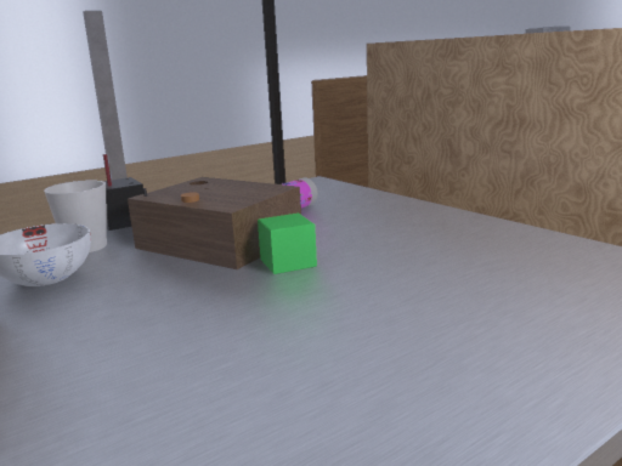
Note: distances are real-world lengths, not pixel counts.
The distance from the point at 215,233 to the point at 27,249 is 25.2 cm.
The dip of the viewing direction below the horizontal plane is 18 degrees.
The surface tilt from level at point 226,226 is 90 degrees.
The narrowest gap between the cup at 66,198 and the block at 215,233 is 4.0 cm.
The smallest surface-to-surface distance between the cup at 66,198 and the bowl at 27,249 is 1.9 cm.
